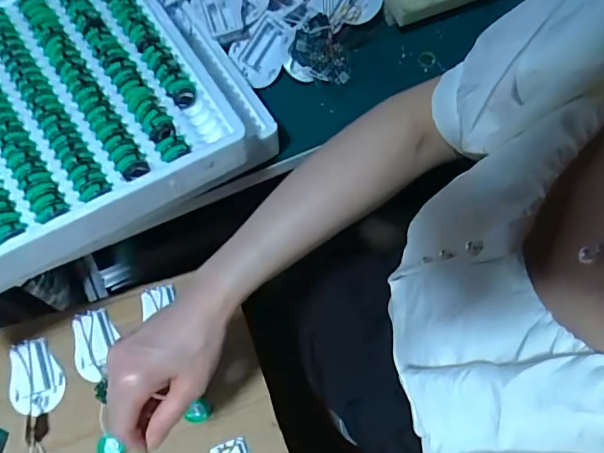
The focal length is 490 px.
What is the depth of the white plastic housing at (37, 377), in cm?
52.8
